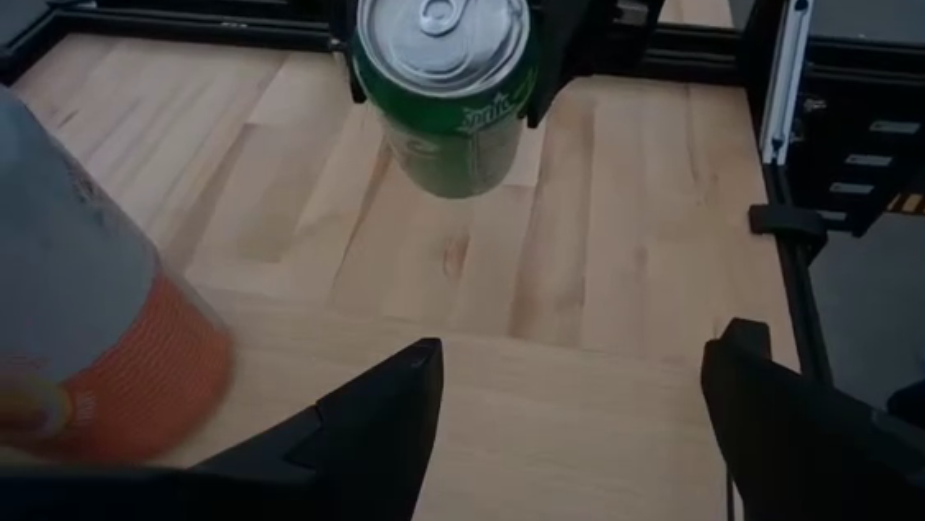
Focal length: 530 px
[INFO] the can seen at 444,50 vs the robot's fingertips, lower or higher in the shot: higher
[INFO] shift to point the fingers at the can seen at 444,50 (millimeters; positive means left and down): (39, -65)
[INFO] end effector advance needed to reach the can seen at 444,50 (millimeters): 94
